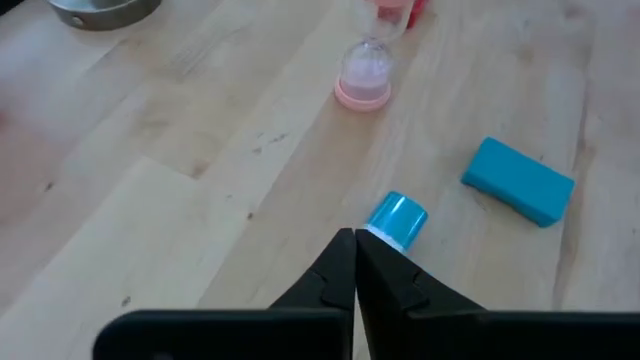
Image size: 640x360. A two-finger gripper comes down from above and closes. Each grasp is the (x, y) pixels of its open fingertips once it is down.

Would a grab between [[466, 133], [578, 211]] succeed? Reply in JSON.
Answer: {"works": true}

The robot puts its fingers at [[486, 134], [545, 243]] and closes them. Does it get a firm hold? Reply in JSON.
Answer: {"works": true}

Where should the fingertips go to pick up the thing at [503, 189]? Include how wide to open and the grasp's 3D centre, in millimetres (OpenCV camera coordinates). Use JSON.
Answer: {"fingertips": [[482, 226], [534, 146]], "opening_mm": 82, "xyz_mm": [129, 0, 221]}

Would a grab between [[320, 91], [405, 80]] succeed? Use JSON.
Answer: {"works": true}

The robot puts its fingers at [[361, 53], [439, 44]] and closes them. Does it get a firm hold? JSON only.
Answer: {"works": false, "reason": "misses"}

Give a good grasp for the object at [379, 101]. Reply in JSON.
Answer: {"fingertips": [[324, 79], [402, 93]]}

